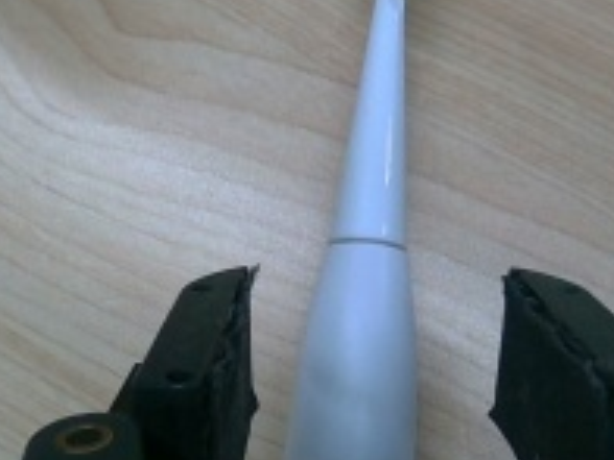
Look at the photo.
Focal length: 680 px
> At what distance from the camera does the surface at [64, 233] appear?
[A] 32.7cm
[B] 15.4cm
B
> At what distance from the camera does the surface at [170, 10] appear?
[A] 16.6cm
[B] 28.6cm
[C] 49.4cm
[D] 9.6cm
A
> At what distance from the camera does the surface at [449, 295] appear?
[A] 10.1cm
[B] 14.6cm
B
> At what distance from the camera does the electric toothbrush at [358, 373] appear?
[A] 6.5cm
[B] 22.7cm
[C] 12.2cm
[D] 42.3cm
C
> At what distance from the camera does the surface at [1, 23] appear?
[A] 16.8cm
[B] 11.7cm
A
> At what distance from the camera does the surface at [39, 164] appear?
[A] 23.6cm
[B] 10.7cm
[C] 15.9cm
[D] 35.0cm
C
